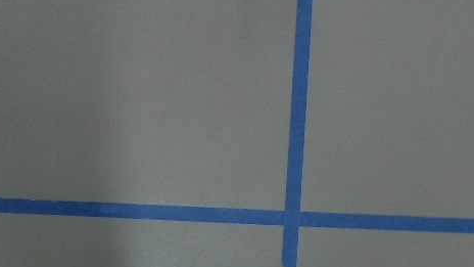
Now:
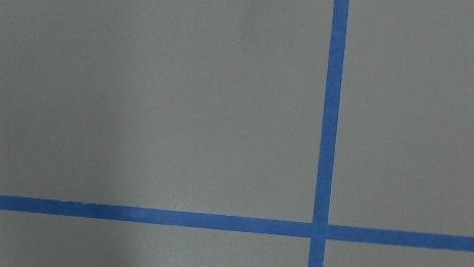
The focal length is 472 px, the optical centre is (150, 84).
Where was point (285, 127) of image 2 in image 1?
[254, 116]
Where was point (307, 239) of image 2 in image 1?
[281, 227]
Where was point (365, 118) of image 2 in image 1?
[333, 103]
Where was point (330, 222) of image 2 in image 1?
[302, 209]
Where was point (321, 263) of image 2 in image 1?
[295, 250]
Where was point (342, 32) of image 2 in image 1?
[307, 17]
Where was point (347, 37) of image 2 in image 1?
[313, 22]
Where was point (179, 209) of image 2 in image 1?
[150, 203]
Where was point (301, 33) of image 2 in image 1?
[266, 20]
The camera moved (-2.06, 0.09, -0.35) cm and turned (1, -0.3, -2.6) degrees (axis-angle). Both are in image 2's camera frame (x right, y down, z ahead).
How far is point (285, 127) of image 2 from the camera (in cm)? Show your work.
Same point in image 1: (254, 116)
Lens distortion: small
Corrected for the turn = (254, 116) rotated by (-1, 0.3, 2.6) degrees = (255, 129)
Disparity in x = 255 - 285 = -30 px
Pixels from centre = 255 - 150 = 105 px
Depth = (focal length · move right - pixels from centre · move ahead) / disparity = (472 · (-2.06) - 105 · (-0.35)) / (-30) = (-972.32 - (-36.75)) / (-30) = -935.57 / (-30) = 31.2 cm
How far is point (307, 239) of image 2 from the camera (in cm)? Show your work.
Same point in image 1: (281, 227)
Lens distortion: small
Corrected for the turn = (281, 227) rotated by (-1, 0.3, 2.6) degrees = (278, 242)
Disparity in x = 278 - 307 = -29 px
Pixels from centre = 278 - 150 = 128 px
Depth = (focal length · move right - pixels from centre · move ahead) / disparity = (472 · (-2.06) - 128 · (-0.35)) / (-29) = (-972.32 - (-44.8)) / (-29) = -927.52 / (-29) = 32.0 cm
